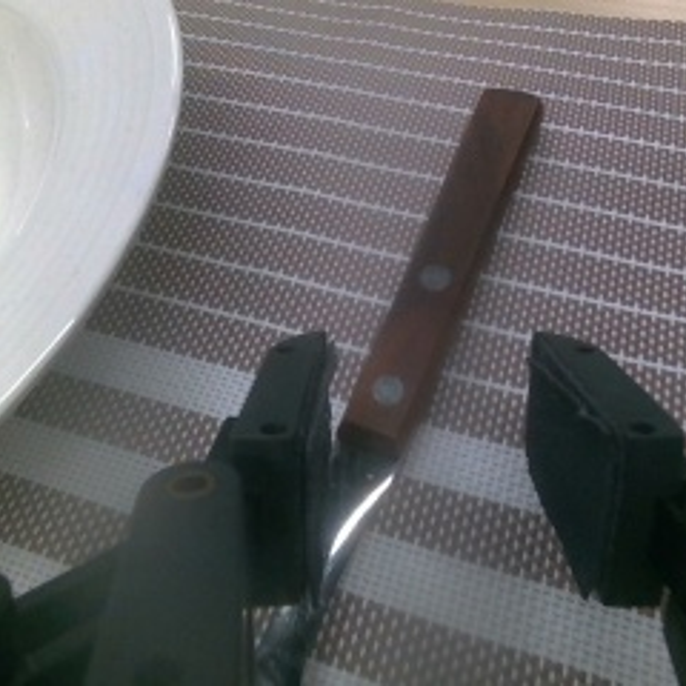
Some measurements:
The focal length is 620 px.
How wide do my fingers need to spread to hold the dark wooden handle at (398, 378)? 0.5 inches or so.
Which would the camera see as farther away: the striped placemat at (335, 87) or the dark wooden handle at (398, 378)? My answer is the striped placemat.
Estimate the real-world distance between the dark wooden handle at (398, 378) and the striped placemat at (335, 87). Estimated: 4.2 inches.
